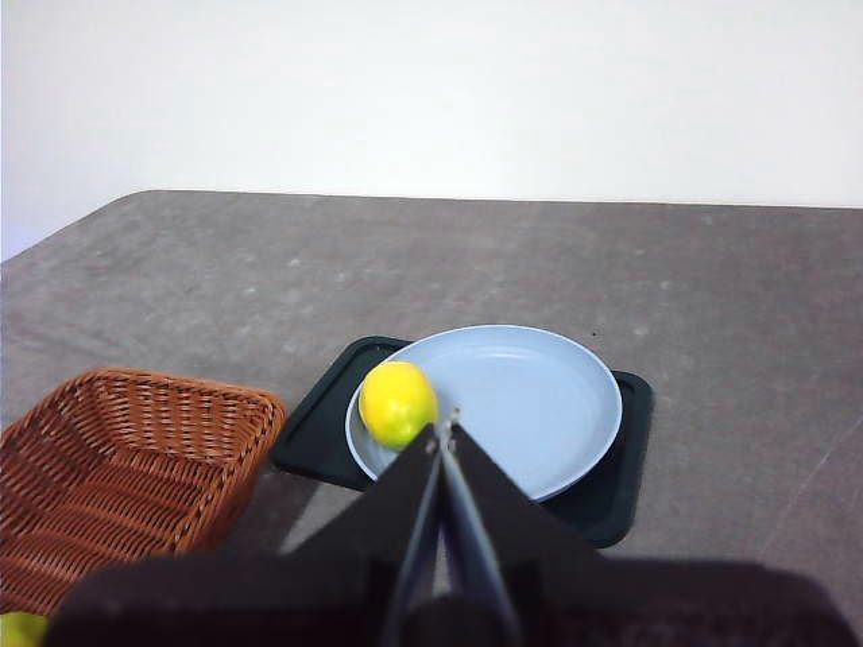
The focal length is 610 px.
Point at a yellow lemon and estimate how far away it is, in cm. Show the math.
Pixel: (397, 402)
Opposite edges: (366, 428), (424, 376)
Size in pixels = √((424 - 366)² + (428 - 376)²) = 78 px
Physical size ≈ 5.5 cm
Distance from the camera = focal length × physical size / size in pixels = 610 × 5.5 / 78 = 43.0 cm
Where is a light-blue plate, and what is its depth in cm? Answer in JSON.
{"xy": [540, 405], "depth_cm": 46.2}
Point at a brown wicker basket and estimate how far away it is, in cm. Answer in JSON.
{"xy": [122, 460], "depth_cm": 46.8}
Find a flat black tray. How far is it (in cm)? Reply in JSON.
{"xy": [317, 418], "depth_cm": 49.2}
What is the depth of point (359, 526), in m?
0.09
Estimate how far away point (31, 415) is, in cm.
43.4
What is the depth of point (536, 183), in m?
0.79
